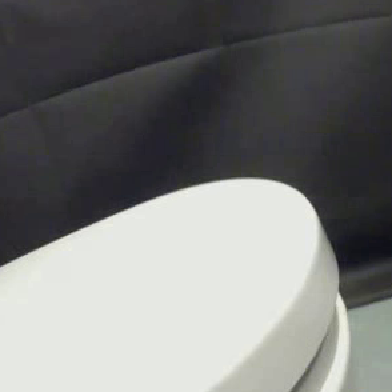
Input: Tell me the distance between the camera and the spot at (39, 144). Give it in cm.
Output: 70.9 cm
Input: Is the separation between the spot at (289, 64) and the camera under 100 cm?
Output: yes
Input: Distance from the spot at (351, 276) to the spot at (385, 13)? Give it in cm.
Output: 58.9 cm
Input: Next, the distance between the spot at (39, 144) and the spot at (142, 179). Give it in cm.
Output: 19.1 cm
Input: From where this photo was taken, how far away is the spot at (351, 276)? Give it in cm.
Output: 82.7 cm
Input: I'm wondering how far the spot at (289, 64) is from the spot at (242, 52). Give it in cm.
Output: 8.3 cm
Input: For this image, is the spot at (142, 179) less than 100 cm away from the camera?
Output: yes
